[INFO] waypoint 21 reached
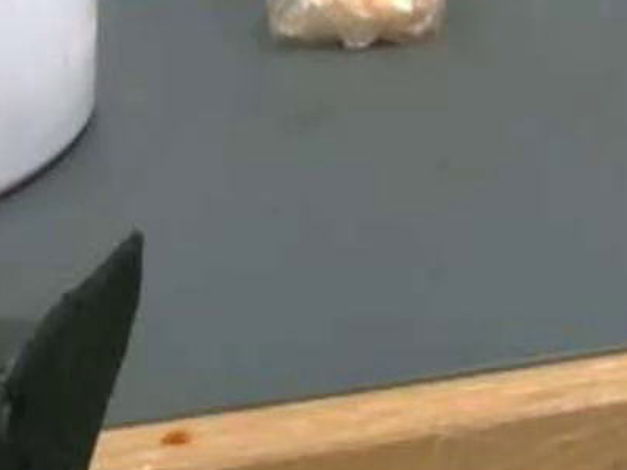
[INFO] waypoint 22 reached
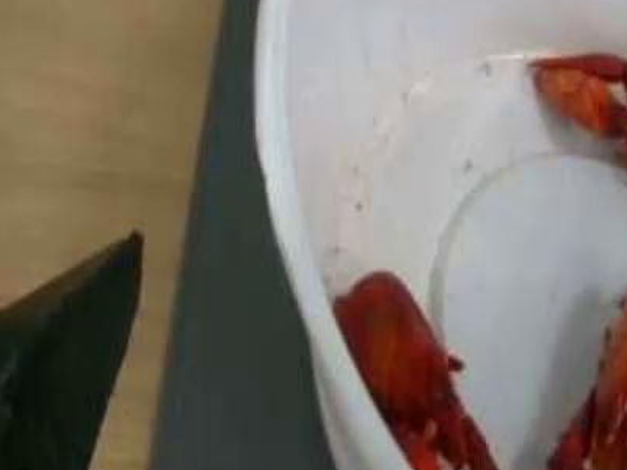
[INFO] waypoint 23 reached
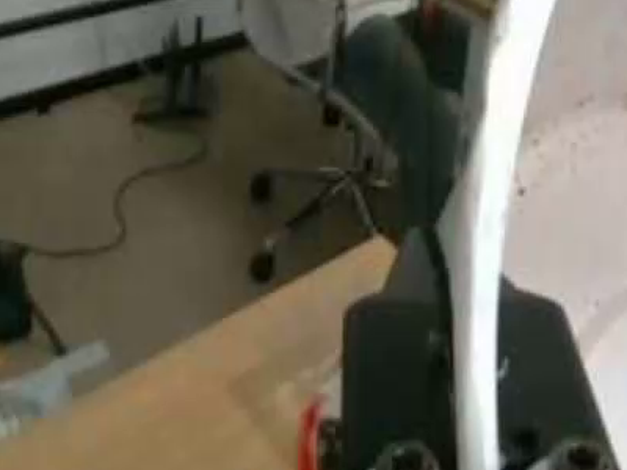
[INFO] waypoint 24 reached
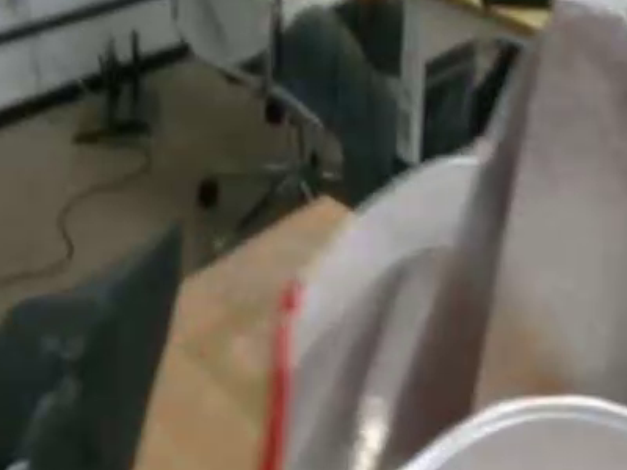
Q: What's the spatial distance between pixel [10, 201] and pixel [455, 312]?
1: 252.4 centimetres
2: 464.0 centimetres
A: 1
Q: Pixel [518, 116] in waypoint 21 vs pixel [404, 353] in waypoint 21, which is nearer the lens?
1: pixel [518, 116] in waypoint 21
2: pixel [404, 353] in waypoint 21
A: 2
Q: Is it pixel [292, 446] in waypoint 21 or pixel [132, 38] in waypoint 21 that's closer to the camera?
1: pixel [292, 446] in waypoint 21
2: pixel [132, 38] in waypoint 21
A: 1
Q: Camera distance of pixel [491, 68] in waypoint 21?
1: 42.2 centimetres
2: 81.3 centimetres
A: 1
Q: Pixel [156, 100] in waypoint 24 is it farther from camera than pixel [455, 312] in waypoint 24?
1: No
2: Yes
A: 2
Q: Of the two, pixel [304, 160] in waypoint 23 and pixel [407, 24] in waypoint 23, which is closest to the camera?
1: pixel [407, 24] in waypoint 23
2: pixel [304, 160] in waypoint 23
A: 1
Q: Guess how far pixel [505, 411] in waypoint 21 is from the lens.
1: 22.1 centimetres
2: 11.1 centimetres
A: 1
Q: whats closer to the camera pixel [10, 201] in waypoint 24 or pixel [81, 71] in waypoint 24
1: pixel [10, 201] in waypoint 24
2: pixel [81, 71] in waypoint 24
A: 1
